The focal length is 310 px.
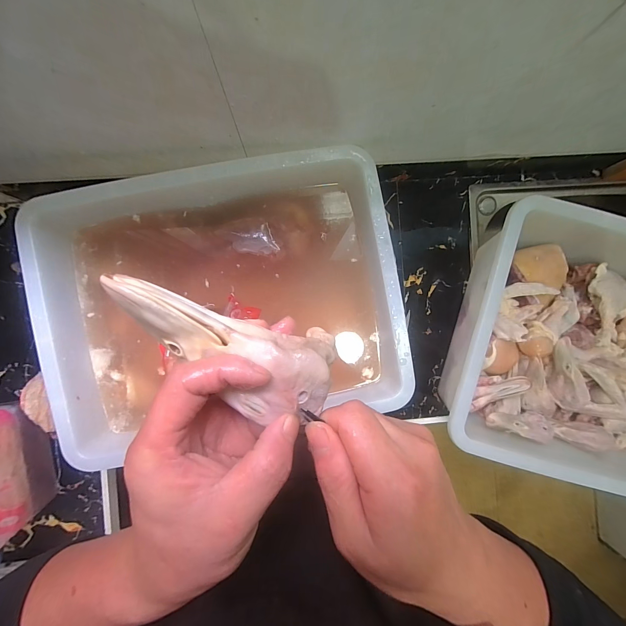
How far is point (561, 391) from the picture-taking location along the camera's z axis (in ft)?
1.701

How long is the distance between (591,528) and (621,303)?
4.321 ft

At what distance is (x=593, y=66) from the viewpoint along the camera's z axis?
1.019 ft

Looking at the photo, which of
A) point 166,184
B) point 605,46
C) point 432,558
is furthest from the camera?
point 166,184

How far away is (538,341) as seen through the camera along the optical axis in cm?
50.6

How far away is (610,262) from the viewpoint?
20.78 inches

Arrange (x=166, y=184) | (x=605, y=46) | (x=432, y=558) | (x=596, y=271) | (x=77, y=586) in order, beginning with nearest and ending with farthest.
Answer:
(x=432, y=558), (x=77, y=586), (x=605, y=46), (x=166, y=184), (x=596, y=271)

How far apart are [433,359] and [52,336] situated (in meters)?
0.614

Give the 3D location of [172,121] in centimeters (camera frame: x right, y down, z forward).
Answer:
(-16.1, -22.0, 35.1)

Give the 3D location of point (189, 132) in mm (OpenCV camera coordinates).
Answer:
(-152, -222, 376)

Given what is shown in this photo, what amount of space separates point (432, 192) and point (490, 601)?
1.897 feet

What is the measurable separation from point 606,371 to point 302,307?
0.513 meters

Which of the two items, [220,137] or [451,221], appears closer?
[220,137]

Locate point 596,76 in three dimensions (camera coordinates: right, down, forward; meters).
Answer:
(0.302, -0.252, 0.326)

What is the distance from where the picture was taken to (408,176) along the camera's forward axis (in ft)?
1.834

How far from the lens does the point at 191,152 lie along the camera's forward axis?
1.357ft

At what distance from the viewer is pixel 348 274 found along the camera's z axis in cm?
49.6

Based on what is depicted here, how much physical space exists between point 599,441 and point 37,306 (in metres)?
0.849

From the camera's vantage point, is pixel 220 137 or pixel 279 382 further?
pixel 220 137

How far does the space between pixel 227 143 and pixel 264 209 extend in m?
0.103

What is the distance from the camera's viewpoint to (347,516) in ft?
0.511

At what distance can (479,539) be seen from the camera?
0.179 meters
